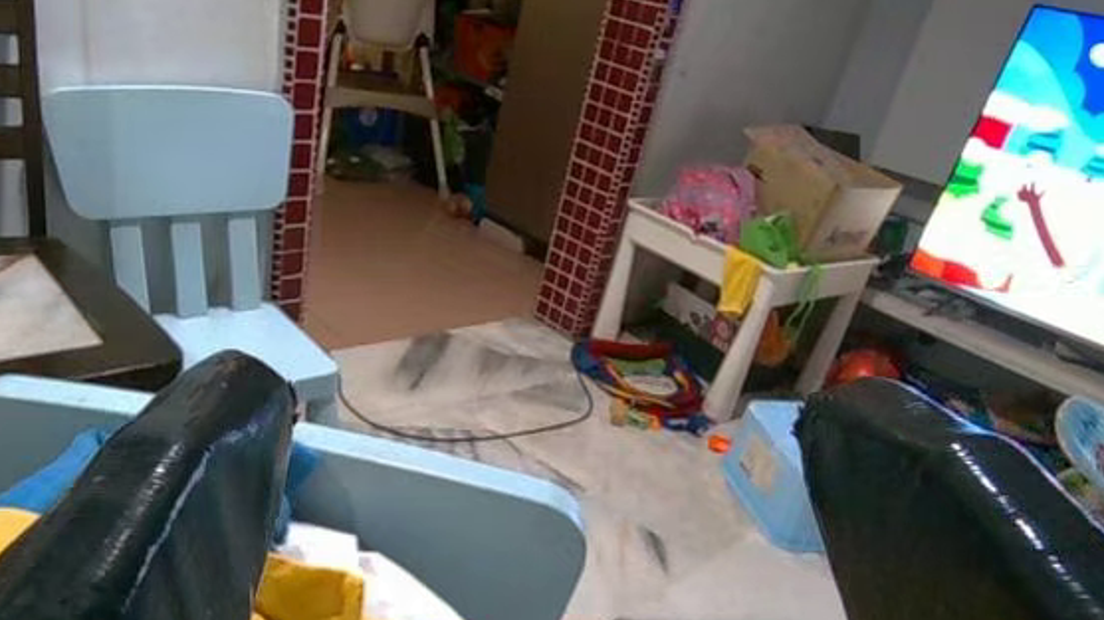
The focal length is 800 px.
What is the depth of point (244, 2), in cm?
120.4
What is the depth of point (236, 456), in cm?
8.0
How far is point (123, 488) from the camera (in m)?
0.066
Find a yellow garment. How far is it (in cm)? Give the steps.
Pixel: (738, 264)
Edges: (734, 316), (745, 251)
Span in pixels = sqrt((745 - 734)**2 + (316 - 251)**2) = 66 px
Actual span ~ 14.3 cm
Depth = focal length * actual span / span in pixels = 800 * 14.3 / 66 = 173.3 cm
